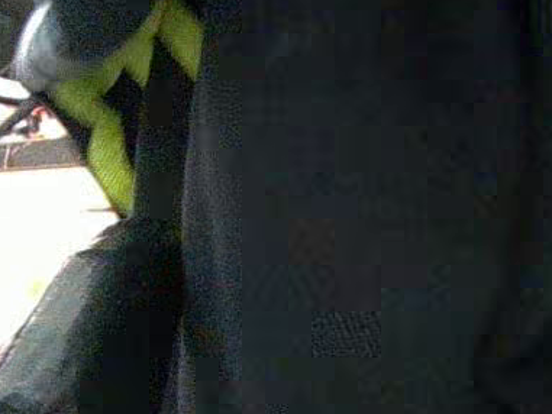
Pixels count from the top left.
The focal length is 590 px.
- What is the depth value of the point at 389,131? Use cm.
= 7.7
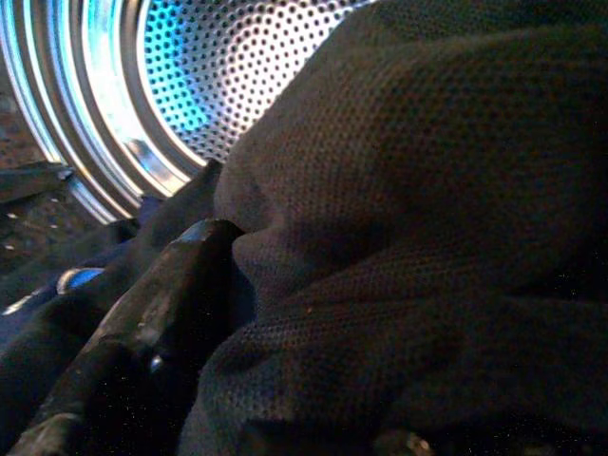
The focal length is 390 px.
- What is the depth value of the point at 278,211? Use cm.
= 6.6
